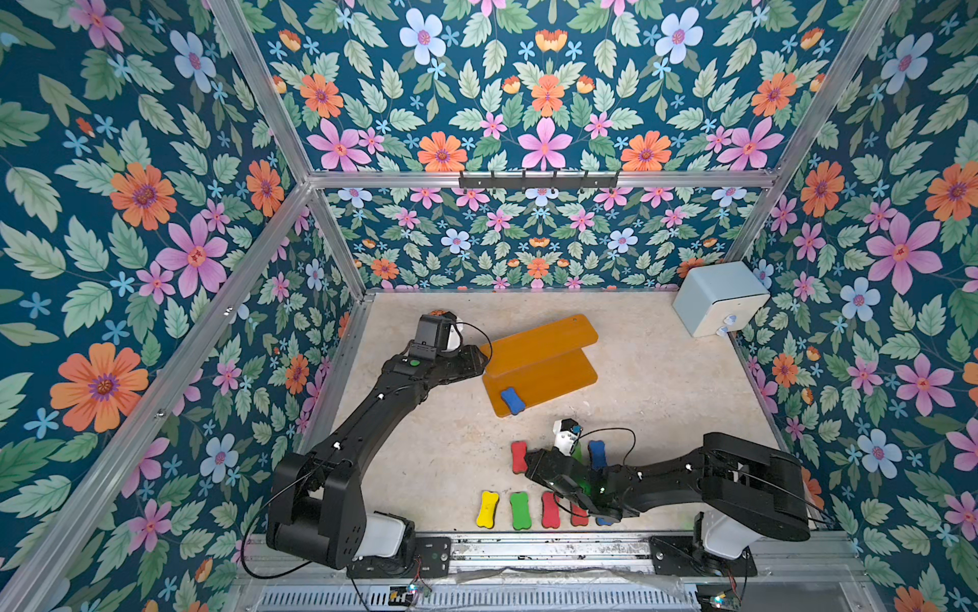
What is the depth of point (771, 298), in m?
1.007
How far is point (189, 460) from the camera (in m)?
0.649
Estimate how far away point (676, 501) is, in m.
0.535
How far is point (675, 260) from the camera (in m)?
1.182
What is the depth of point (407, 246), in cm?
113.3
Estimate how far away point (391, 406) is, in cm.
53.7
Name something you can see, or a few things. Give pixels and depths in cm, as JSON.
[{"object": "yellow eraser upper shelf", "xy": [489, 501], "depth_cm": 81.2}, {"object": "black hook rail", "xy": [493, 182], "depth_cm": 93.6}]
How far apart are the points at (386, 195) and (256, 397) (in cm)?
58.4
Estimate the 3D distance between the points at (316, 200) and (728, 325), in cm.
118.7
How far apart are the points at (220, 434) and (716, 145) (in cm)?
125.3
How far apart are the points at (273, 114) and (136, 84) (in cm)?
28.6
